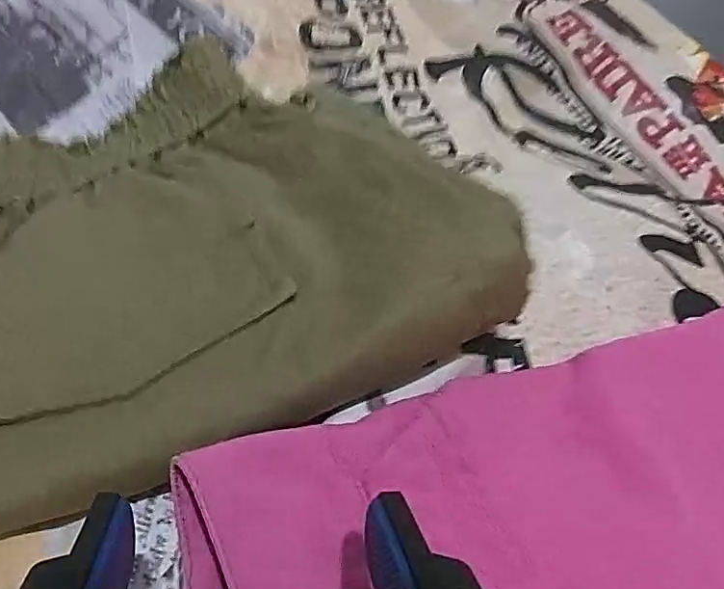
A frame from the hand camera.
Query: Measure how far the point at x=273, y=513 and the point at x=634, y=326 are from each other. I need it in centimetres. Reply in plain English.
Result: As the crow flies, the point at x=273, y=513 to the point at x=634, y=326 is 17.7 centimetres.
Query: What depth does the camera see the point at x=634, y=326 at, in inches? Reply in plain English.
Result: The point at x=634, y=326 sits 9.3 inches from the camera.
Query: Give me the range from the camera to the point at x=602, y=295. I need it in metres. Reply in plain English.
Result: The camera sees the point at x=602, y=295 at a depth of 0.240 metres.
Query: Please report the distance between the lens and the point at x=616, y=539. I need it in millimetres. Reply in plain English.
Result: The distance from the camera to the point at x=616, y=539 is 165 millimetres.
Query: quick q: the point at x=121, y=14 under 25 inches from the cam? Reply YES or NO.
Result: YES
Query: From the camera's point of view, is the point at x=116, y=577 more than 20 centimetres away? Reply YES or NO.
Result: NO
